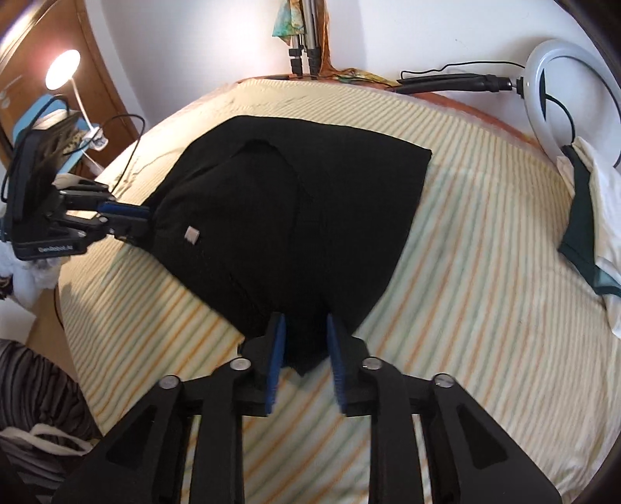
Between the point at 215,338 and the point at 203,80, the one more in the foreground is the point at 215,338.
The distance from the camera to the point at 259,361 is 79 millimetres.
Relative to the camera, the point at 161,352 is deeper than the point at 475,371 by 28 millimetres.
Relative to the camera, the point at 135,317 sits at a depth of 145 millimetres.
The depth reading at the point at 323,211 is 151 millimetres.
